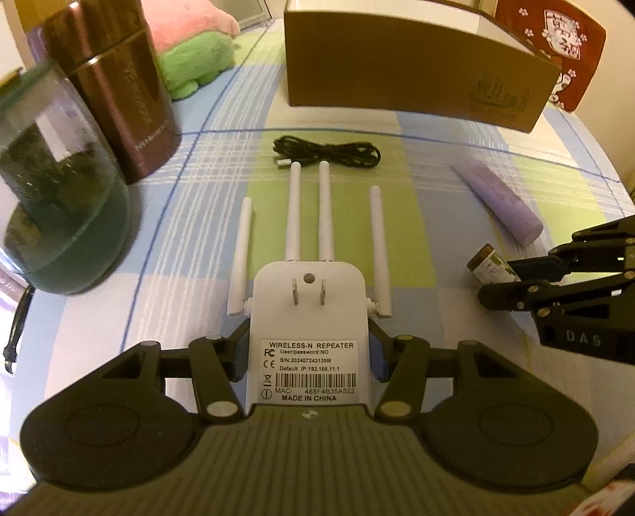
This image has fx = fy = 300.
Measured from the camera, the white repeater at <308, 313> is 0.135 meters away.
Measured from the camera, the table at <178, 206> is 0.240 meters away.
Measured from the camera, the spot at <362, 305> is 0.137 meters away.
Measured from the camera, the spot at <149, 141> is 0.237 meters away.
Measured from the camera, the spot at <514, 145> is 0.294 meters away.
Measured from the camera, the spot at <317, 203> is 0.240 meters away.
Ranking the spot at <60, 324> and the spot at <265, 130> by depth, the farther comes out as the spot at <265, 130>.
In camera coordinates, the spot at <348, 232> has a depth of 0.225 meters.
